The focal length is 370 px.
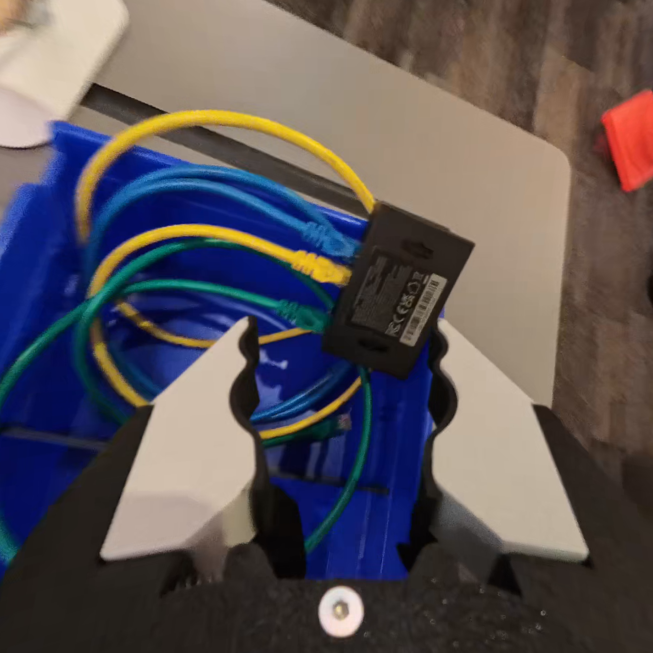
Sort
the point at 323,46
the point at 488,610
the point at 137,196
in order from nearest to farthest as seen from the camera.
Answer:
1. the point at 488,610
2. the point at 137,196
3. the point at 323,46

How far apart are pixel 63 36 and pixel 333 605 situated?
422 mm

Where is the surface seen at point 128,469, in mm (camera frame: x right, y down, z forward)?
(-39, 29, 75)

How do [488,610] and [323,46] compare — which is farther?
[323,46]

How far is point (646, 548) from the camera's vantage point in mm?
54

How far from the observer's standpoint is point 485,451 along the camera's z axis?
7.4 centimetres

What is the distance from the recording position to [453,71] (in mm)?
1385

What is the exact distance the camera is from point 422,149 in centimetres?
37.4

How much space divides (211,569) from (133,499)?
0.77 inches

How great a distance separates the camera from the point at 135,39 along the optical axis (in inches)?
13.19

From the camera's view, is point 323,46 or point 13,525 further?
point 323,46

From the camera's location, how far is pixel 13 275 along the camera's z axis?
0.177 meters

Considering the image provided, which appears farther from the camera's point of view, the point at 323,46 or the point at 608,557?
the point at 323,46

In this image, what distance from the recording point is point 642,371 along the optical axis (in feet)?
3.969

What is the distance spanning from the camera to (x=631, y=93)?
160.2 cm

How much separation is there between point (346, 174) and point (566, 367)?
4.060 ft

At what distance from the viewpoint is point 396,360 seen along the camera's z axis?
204 millimetres

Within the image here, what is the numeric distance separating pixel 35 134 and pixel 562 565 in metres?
0.379

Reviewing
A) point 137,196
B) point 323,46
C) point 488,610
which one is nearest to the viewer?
point 488,610

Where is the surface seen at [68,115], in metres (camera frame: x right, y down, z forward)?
(-0.188, -0.153, 0.301)

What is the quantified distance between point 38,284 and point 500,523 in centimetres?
22.2

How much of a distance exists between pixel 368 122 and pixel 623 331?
1.351 metres

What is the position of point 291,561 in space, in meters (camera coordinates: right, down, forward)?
(-0.022, 0.157, 0.233)
